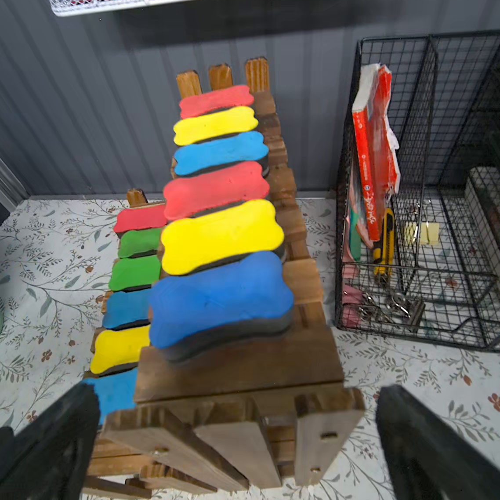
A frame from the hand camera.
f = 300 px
Prompt: Gripper needs to go left or right to reach the yellow eraser seen at [198, 129]?
Response: left

Prompt: From the wrist camera, does the blue eraser seen at [125, 314] show up left or right of the gripper?
Response: left

Prompt: distance camera the red eraser seen at [237, 96]
A rough figure will do.
Response: 279 mm

Prompt: Along the gripper's forward direction, how far do the fingertips have left to the yellow eraser seen at [198, 129]? A rough figure will do.
Response: 202 mm

